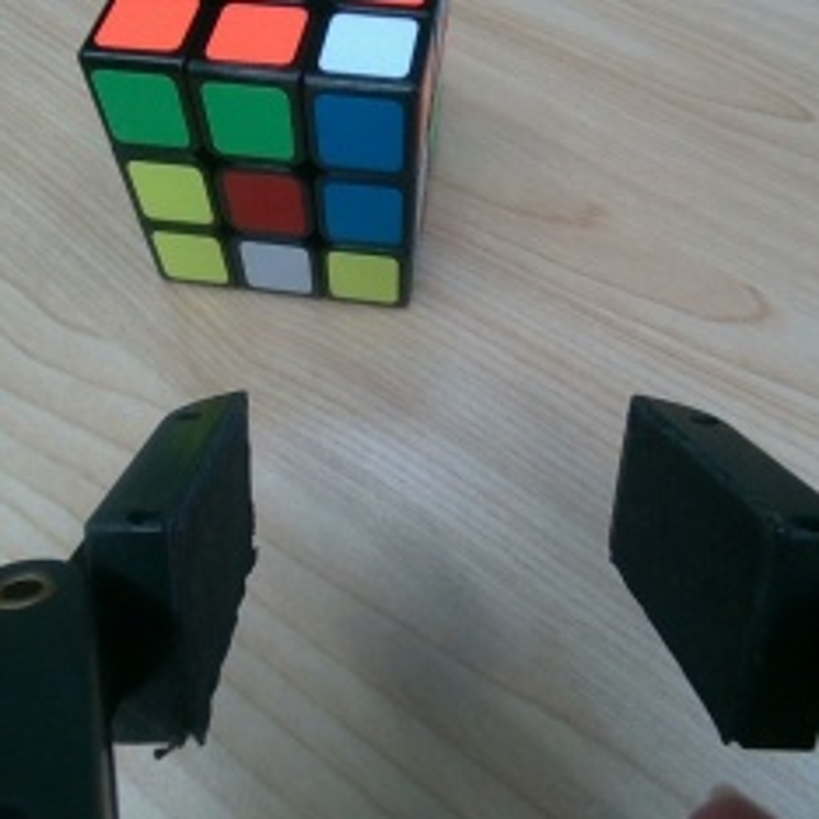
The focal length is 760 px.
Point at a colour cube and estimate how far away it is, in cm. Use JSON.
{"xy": [264, 96], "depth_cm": 12.0}
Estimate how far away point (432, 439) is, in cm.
14.9
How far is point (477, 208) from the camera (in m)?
0.18
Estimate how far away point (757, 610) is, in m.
0.07
